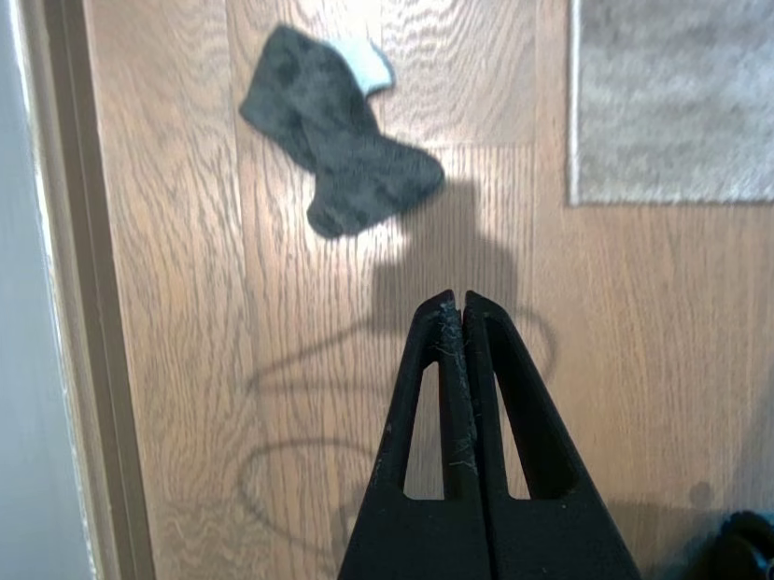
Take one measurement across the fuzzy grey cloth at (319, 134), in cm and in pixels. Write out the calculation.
Actual size: about 15.8 cm
Edge pixels: (256, 65), (393, 214)
Apparent size = sqrt((393 - 256)^2 + (214 - 65)^2) = 202 px
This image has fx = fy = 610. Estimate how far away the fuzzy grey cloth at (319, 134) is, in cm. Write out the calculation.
Distance = focal length * actual size / apparent size = 610 * 15.8 / 202 = 47.7 cm
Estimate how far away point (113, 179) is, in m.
0.523
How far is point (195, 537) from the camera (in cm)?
60.1
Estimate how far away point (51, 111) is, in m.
0.454
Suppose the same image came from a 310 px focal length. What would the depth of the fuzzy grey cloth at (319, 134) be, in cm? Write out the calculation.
Distance = focal length * actual size / apparent size = 310 * 15.8 / 202 = 24.2 cm
